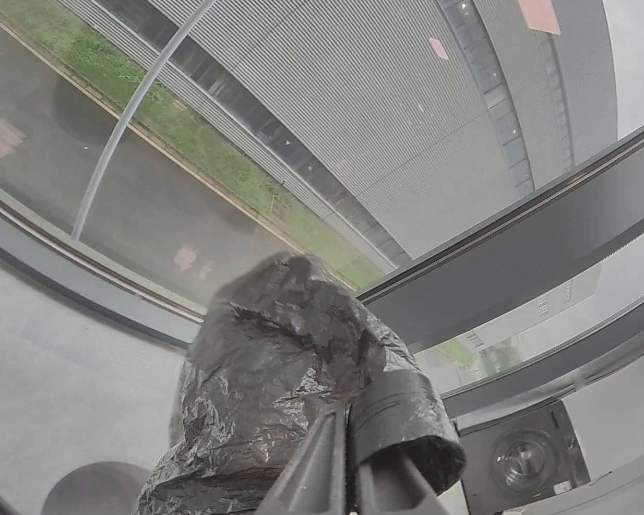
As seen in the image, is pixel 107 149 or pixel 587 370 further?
pixel 587 370

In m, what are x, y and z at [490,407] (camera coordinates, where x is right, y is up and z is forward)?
(1.235, -1.116, 1.616)

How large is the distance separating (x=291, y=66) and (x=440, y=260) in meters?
0.469

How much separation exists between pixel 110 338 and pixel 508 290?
82.0 cm

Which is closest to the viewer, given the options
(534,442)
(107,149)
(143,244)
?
(107,149)

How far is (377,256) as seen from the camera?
0.562 metres

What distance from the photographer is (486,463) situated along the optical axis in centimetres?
144.4

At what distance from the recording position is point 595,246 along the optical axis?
366 mm

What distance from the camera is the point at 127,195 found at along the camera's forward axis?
0.414 metres

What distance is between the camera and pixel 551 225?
43.2cm

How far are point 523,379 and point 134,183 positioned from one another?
2.213 meters

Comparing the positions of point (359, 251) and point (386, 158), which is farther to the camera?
point (359, 251)

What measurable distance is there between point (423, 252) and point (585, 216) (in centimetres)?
35.6

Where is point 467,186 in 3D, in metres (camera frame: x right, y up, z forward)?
(0.264, 0.134, 0.447)

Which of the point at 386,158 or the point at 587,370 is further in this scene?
the point at 587,370

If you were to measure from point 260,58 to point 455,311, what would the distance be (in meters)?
0.522

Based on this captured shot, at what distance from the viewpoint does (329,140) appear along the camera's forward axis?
0.377 meters

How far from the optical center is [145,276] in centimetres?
56.2

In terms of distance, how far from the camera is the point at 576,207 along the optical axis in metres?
0.411

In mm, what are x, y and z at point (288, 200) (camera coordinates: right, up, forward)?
(-57, 96, 451)

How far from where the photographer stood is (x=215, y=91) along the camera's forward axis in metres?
0.314

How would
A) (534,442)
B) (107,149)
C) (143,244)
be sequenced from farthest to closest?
1. (534,442)
2. (143,244)
3. (107,149)

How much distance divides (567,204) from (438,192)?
0.974 feet
